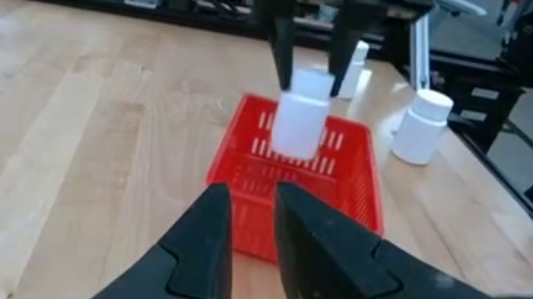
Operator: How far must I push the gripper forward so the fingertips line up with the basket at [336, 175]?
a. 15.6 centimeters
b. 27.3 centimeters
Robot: b
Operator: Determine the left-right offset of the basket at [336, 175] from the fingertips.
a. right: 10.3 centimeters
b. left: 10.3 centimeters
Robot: a
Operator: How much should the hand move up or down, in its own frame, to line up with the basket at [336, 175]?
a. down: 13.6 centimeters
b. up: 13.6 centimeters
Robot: a
